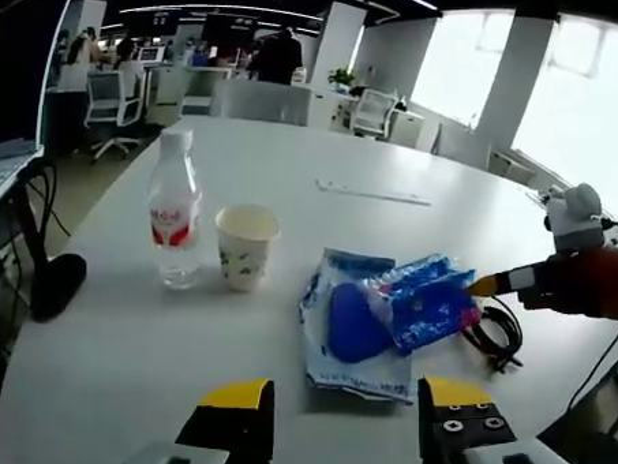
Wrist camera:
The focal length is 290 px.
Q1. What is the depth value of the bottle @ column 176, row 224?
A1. about 10.2 inches

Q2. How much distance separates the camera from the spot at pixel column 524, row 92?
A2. about 85.6 inches

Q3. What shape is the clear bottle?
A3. roughly cylindrical, with a narrower neck

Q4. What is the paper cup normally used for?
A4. holding drinks

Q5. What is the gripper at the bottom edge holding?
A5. nothing

